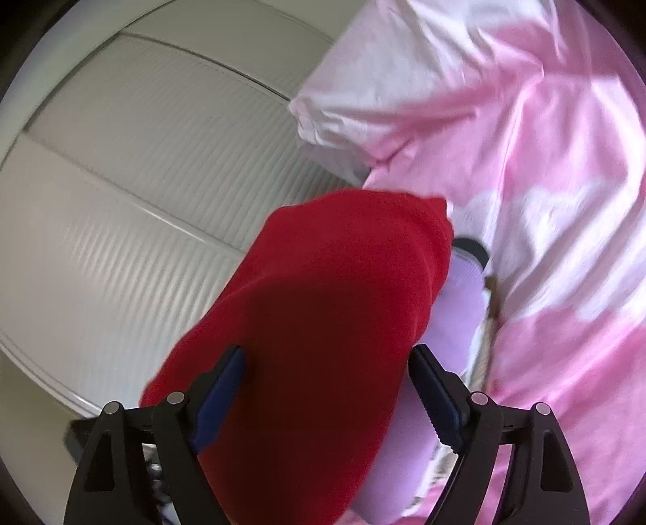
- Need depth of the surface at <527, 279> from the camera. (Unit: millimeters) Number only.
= 165
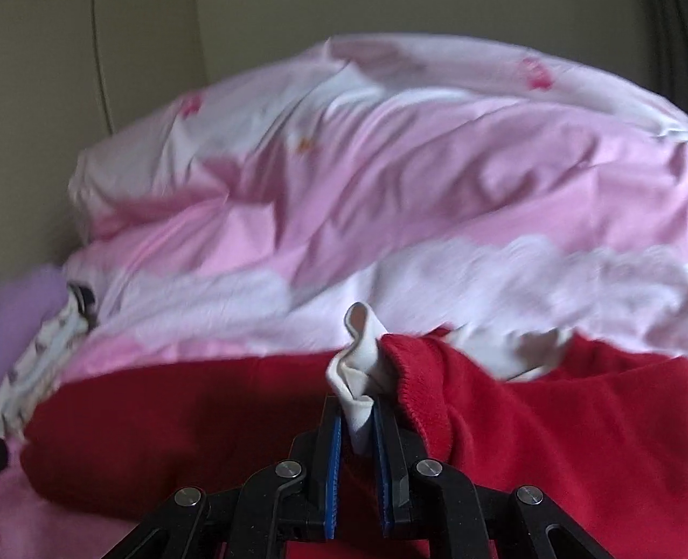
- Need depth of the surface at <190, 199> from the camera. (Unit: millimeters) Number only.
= 501
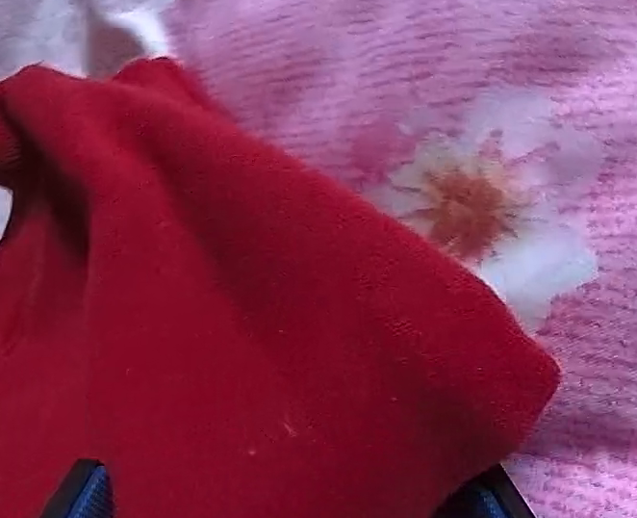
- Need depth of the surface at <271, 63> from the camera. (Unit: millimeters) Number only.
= 160
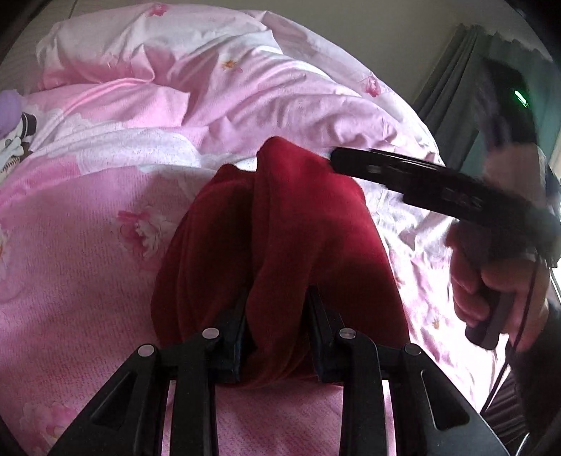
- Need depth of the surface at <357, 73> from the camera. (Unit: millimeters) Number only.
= 434
